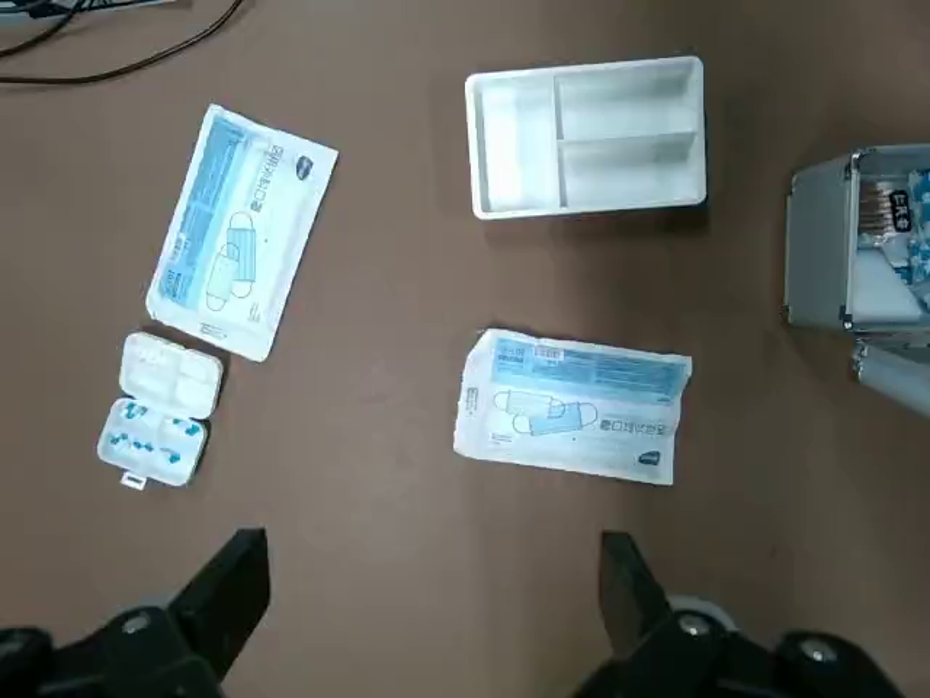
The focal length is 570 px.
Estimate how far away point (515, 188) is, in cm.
60.0
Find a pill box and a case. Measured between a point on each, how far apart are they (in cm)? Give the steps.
Pill box: pixel (153, 436), depth: about 63.6 cm
Case: pixel (821, 217), depth: about 52.5 cm
Gap across the image: about 72.4 cm
Depth gap = 63.6 - 52.5 = 11.1 cm
Straight-line distance = sqrt(gap across the image^2 + depth gap^2) = sqrt(72.4^2 + 11.1^2) = 73.2 cm
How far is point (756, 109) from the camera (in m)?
0.58
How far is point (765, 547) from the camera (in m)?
0.64
